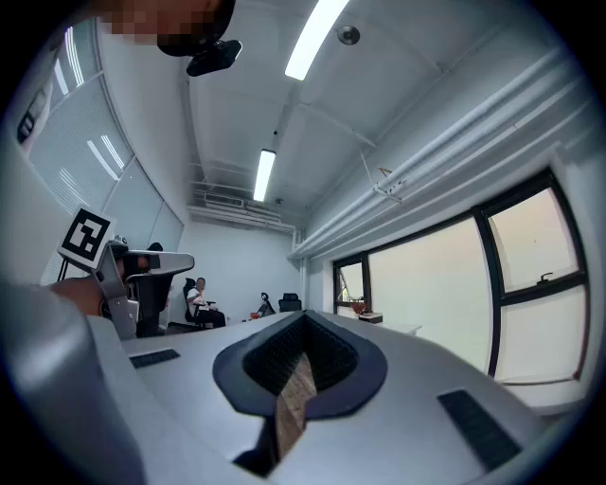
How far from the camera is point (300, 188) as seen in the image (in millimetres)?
3110

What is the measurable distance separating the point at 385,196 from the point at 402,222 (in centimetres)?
39.8

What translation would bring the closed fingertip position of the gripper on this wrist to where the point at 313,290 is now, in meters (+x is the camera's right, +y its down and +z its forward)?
(0.223, 1.057, 3.112)

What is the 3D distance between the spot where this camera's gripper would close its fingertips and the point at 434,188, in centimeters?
170.9

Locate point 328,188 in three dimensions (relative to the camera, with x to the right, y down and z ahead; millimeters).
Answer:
(516, -1195, 3008)

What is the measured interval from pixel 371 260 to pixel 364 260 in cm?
12.6

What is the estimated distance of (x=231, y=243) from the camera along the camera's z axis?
337.6 cm

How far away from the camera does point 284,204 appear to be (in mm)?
3644

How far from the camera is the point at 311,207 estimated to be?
3702 millimetres

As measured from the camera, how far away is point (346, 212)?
1.616 metres

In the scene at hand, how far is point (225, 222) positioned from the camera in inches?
136.95

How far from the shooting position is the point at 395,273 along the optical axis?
5.794 ft

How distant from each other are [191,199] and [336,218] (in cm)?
343.6

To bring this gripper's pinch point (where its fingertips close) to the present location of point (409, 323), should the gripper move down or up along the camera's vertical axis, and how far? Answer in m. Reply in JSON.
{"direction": "down", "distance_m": 0.956}

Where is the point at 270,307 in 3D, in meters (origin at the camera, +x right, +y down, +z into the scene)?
(-0.736, 1.399, 2.889)

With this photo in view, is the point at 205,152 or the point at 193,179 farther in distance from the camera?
the point at 193,179

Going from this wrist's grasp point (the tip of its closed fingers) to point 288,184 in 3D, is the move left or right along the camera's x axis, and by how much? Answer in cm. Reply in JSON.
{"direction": "left", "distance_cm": 34.6}

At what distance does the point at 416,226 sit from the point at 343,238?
4.077ft

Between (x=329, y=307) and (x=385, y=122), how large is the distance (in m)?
3.342

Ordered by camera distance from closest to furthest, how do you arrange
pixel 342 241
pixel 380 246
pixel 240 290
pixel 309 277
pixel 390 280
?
pixel 390 280
pixel 380 246
pixel 342 241
pixel 240 290
pixel 309 277

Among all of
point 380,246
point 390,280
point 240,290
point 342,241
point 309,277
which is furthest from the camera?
point 309,277

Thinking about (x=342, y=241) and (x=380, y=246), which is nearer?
(x=380, y=246)

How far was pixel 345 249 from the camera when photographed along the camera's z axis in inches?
93.60

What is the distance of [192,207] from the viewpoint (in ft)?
9.065

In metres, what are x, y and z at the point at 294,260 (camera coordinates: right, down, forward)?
(-0.289, 0.483, 3.898)

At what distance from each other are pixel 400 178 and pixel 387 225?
749mm

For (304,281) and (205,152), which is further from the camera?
(304,281)
